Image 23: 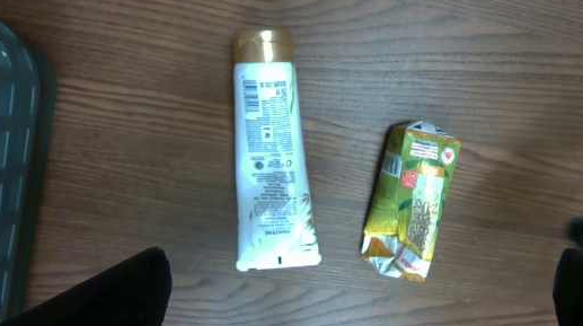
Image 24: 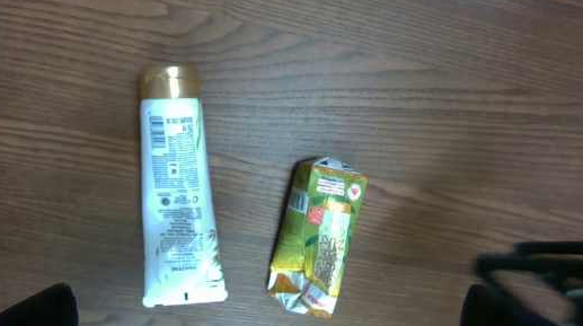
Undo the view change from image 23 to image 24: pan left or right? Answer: left
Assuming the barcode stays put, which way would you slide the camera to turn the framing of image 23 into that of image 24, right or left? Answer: right
